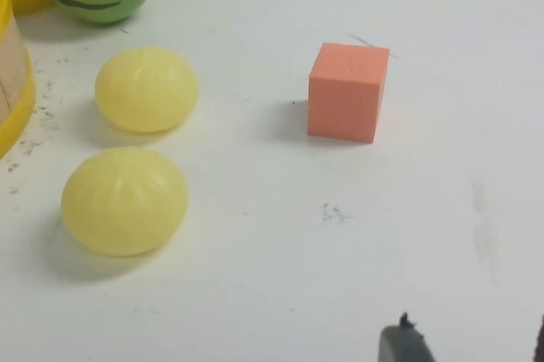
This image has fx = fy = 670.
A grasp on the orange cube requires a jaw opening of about 3.6cm.
